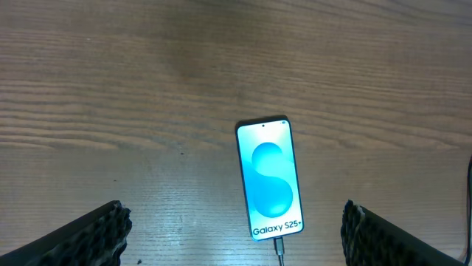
Report the longest visible dimension of the phone. Answer in a sentence.
That's around 15.9 centimetres.
Please check if the phone's width goes beyond 10 centimetres.
no
camera to the phone distance pls
Answer in a sentence.
It's roughly 31.9 centimetres from the lens.
